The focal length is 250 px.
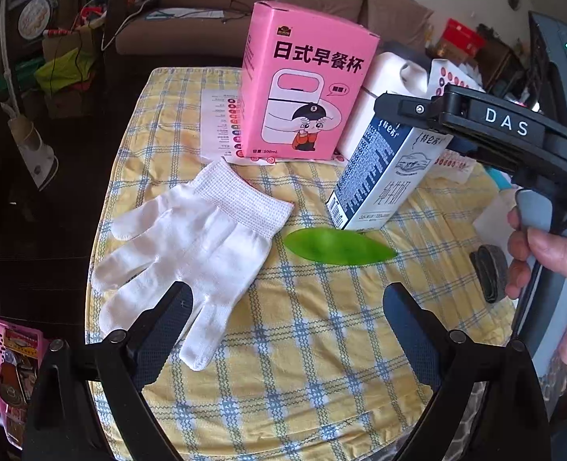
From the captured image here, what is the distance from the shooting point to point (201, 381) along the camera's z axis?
129mm

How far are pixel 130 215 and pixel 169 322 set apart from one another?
122 mm

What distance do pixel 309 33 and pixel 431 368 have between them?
8.65 inches

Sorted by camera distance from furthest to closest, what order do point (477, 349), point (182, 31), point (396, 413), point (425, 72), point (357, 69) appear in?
point (182, 31) → point (425, 72) → point (357, 69) → point (396, 413) → point (477, 349)

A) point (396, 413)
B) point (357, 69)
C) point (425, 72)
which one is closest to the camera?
point (396, 413)

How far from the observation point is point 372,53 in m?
0.168

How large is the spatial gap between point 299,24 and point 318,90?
0.218 feet

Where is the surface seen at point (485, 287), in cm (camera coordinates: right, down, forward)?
(25.7, 7.8, 23.1)

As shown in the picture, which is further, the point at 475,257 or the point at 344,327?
the point at 475,257

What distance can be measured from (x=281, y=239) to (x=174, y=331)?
13.0 cm

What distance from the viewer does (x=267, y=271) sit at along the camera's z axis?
0.186 metres

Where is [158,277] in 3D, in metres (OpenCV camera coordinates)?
(-0.085, 0.033, 0.150)

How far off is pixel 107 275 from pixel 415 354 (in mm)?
179

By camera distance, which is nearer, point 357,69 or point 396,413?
point 396,413

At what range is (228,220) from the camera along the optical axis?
19.4cm

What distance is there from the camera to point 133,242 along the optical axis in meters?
0.155

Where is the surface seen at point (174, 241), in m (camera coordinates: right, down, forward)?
(-0.081, 0.009, 0.171)

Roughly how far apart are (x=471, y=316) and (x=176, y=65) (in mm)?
1024

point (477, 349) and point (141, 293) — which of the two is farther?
point (141, 293)

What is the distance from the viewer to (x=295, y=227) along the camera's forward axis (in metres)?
0.214

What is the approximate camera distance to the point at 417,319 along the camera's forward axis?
3.11 inches

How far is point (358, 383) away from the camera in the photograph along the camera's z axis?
15.0 centimetres

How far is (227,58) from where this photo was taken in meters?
0.712
